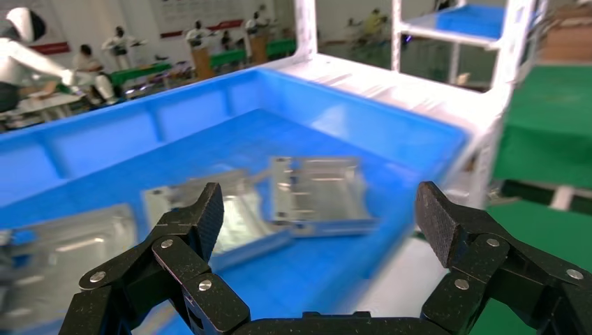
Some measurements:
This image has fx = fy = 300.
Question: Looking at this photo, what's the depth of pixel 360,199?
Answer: 327mm

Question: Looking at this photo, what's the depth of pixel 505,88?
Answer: 499mm

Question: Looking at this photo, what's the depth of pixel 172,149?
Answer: 436mm

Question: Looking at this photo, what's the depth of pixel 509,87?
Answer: 498mm

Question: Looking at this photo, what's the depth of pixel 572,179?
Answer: 967mm

